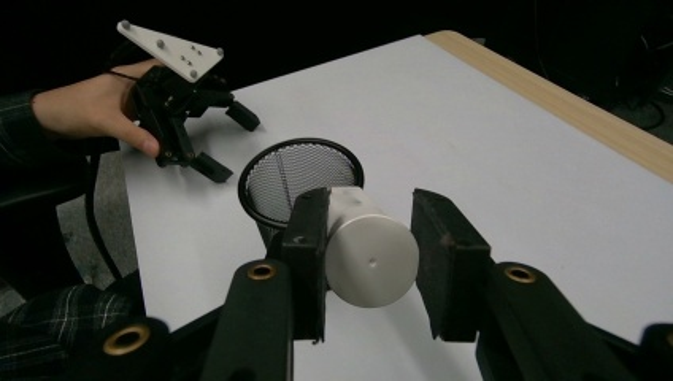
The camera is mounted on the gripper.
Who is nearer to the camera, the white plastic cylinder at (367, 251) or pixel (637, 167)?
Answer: The white plastic cylinder at (367, 251).
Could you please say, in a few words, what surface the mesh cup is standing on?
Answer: A white-covered tabletop
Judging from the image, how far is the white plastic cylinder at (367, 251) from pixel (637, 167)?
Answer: 42.9 cm.
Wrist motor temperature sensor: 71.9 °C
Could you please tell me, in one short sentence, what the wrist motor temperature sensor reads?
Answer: The wrist motor temperature sensor reads 71.9 °C.
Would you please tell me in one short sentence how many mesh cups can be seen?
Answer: There is one mesh cup in view.
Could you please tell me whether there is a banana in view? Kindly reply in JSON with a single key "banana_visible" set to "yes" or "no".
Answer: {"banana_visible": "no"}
